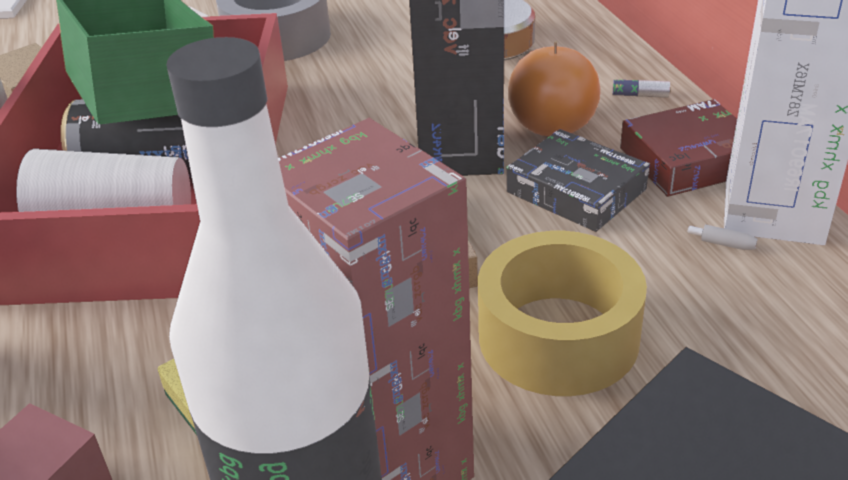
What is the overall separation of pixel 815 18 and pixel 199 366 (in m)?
0.44

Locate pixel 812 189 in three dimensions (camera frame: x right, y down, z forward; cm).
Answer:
(26.9, -3.5, 66.7)

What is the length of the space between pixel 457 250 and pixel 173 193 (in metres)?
0.32

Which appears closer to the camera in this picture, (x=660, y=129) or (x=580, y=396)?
(x=580, y=396)

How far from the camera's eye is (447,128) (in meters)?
0.76

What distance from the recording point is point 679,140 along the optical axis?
759mm

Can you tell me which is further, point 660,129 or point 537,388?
point 660,129

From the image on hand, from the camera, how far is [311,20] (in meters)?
0.95

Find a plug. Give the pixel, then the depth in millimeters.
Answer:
[725,237], 690 millimeters

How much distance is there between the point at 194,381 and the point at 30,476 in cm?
19.3

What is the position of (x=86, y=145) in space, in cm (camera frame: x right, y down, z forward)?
(-26.4, -7.4, 75.5)

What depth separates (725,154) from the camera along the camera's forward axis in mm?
741

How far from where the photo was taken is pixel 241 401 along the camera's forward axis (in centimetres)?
35.8

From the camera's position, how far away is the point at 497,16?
2.287 feet

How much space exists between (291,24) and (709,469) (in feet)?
2.02

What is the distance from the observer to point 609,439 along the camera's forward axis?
513 mm

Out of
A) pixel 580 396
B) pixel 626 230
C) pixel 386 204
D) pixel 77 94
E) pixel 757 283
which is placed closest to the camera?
pixel 386 204

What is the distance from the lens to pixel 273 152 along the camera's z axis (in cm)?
33.3
